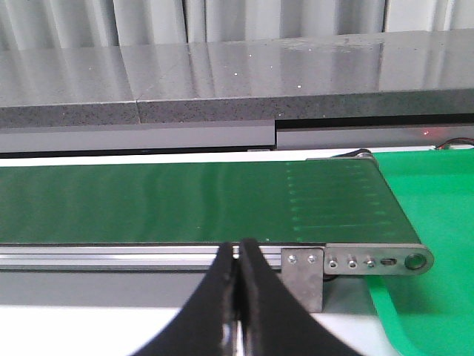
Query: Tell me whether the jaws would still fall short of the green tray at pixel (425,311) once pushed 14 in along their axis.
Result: nope
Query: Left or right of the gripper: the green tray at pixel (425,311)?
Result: right
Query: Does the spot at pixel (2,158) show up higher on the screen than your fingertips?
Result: yep
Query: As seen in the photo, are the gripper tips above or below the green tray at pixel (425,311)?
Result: above
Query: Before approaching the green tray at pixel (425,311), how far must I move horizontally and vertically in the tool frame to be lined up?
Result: right 6.1 in, down 5.8 in
